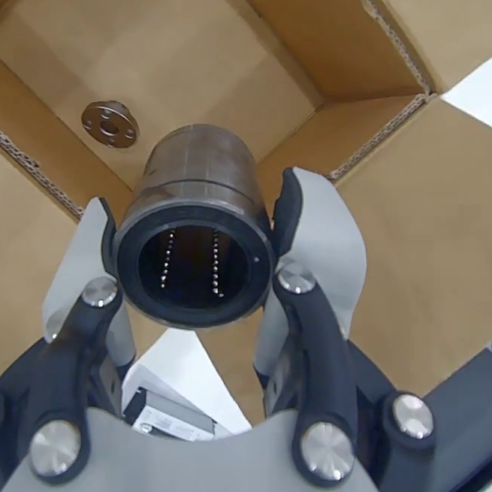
width of the flat round flange? Answer: 5.4 centimetres.
which one closer to camera, the smooth metal linear bearing or the flat round flange? Answer: The smooth metal linear bearing.
